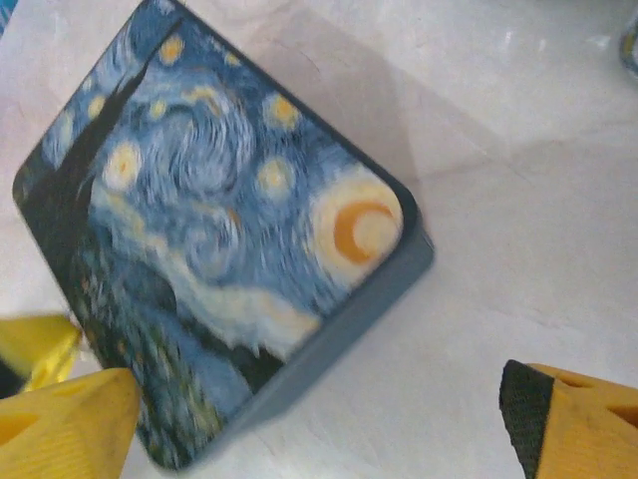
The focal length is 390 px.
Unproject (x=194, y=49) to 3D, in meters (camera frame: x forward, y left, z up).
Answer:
(0.163, 0.050, 0.080)

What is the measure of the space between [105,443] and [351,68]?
8.15 inches

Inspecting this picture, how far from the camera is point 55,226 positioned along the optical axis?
0.594 feet

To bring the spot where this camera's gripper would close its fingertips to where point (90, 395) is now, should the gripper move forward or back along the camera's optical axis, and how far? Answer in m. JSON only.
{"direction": "back", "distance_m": 0.017}

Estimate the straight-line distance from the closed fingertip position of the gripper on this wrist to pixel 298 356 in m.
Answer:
0.029

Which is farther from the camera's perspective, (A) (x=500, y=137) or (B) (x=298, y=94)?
(B) (x=298, y=94)

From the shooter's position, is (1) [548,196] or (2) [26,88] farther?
(2) [26,88]

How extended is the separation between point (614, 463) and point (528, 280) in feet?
0.382

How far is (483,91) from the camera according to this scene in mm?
189

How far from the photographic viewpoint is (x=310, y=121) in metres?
0.135

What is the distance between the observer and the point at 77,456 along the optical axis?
72 millimetres

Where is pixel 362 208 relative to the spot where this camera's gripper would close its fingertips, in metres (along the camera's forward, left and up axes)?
(0.028, -0.013, 0.045)

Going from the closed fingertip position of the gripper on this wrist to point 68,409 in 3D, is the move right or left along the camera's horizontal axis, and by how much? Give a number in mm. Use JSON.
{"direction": "left", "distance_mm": 46}

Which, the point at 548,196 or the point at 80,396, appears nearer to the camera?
the point at 80,396

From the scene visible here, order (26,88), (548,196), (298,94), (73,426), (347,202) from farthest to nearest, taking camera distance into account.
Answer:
1. (26,88)
2. (298,94)
3. (548,196)
4. (347,202)
5. (73,426)

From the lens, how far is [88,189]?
17.5 cm

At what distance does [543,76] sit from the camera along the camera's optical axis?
17.9 centimetres

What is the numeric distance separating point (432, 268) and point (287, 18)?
0.179m

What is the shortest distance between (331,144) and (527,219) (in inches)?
3.93

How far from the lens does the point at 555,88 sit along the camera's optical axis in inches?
6.94

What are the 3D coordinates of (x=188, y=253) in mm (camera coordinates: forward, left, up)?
(145, 46, -5)

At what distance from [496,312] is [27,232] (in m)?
0.339

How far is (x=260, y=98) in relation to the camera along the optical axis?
145 mm

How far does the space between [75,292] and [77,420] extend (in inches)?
4.47

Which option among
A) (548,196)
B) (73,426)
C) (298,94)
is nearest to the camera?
(73,426)

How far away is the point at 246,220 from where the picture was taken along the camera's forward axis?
138mm

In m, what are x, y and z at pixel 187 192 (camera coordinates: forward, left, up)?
(0.151, 0.049, 0.019)
